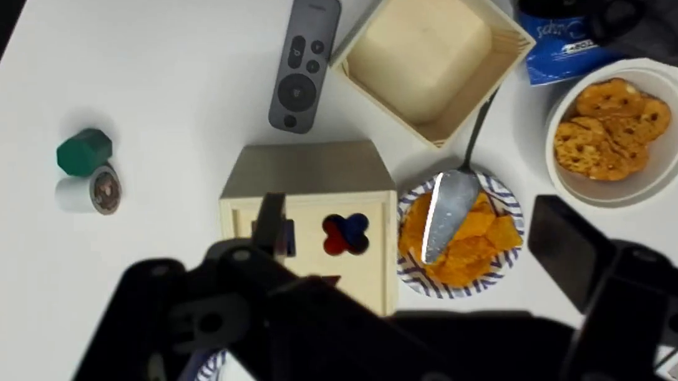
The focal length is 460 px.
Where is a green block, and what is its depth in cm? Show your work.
Pixel: (85, 151)
Endpoints: (63, 169), (105, 135)
Size in pixels = sqrt((105 - 63)^2 + (169 - 135)^2) = 54 px
True size ≈ 5.1 cm
Distance from the camera = focal length * true size / size in pixels = 460 * 5.1 / 54 = 43.4 cm
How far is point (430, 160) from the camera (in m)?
0.499
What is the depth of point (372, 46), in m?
0.457
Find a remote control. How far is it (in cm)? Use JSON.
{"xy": [315, 5], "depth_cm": 44.1}
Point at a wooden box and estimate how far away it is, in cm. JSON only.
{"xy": [332, 177], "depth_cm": 39.0}
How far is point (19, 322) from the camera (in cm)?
54.7
